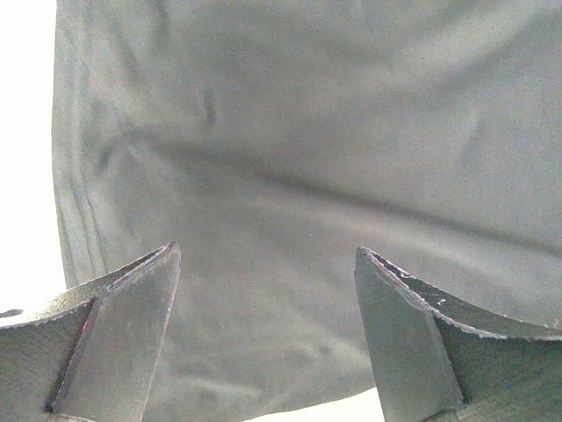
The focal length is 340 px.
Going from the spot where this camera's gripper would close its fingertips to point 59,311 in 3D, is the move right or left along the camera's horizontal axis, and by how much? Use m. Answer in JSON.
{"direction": "left", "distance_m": 0.043}

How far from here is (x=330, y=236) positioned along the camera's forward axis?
10.23 inches

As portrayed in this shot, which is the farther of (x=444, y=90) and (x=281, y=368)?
(x=281, y=368)

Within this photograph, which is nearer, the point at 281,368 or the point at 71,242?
the point at 71,242

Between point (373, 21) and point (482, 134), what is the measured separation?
0.128 meters

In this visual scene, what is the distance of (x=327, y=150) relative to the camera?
0.229 m

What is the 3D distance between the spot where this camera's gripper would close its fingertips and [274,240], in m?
0.097

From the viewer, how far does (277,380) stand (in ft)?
1.016

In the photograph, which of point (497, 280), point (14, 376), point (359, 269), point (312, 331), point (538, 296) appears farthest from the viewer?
point (538, 296)

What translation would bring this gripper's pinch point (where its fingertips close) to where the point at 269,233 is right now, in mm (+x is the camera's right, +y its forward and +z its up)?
(-1, 93, 4)

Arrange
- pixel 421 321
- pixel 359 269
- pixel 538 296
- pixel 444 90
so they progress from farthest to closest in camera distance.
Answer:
pixel 538 296
pixel 444 90
pixel 359 269
pixel 421 321

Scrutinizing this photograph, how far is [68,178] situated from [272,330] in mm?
186

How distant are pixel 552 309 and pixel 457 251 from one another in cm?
20.6

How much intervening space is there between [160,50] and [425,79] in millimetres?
168

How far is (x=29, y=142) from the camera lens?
176 millimetres

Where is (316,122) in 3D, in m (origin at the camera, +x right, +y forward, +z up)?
(0.023, 0.219, 0.058)

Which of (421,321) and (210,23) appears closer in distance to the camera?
(421,321)

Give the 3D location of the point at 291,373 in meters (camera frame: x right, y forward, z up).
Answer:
(0.011, 0.312, -0.146)

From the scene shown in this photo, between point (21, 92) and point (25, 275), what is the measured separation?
0.349ft

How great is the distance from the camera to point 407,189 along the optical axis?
0.862ft

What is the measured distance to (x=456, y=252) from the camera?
309 mm

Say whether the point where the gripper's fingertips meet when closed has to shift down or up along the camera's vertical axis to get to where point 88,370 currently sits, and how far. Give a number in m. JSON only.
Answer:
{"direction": "down", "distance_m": 0.019}

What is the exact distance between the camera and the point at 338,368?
12.96 inches

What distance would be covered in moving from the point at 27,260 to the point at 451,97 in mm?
294

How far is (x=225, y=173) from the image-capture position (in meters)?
0.215

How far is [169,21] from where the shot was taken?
0.566ft

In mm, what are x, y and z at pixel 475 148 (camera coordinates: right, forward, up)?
(152, 265, 51)
